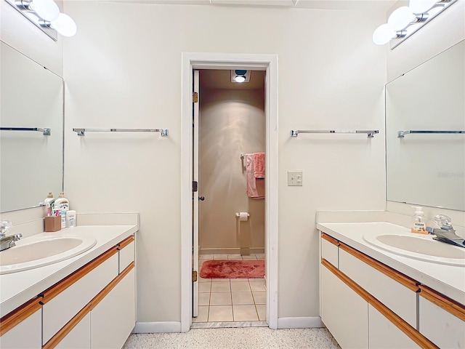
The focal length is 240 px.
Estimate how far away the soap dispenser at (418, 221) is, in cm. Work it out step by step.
Endpoints: (421, 207), (418, 233)
Actual span ≈ 16.0 cm
Span in pixels = sqrt((421 - 418)^2 + (233 - 207)^2) = 26 px
Depth = focal length * actual span / span in pixels = 240 * 16.0 / 26 = 147.7 cm
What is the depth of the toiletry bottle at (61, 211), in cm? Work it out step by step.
Endpoints: (64, 193), (61, 227)
Actual span ≈ 22.5 cm
Span in pixels = sqrt((64 - 61)^2 + (227 - 193)^2) = 34 px
Depth = focal length * actual span / span in pixels = 240 * 22.5 / 34 = 158.8 cm
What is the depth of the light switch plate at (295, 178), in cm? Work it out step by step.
Endpoints: (295, 171), (295, 186)
Actual span ≈ 11.4 cm
Span in pixels = 186 - 171 = 15 px
Depth = focal length * actual span / span in pixels = 240 * 11.4 / 15 = 182.4 cm
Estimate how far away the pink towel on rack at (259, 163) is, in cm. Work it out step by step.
Endpoints: (259, 152), (259, 178)
Actual span ≈ 34.0 cm
Span in pixels = 178 - 152 = 26 px
Depth = focal length * actual span / span in pixels = 240 * 34.0 / 26 = 313.8 cm
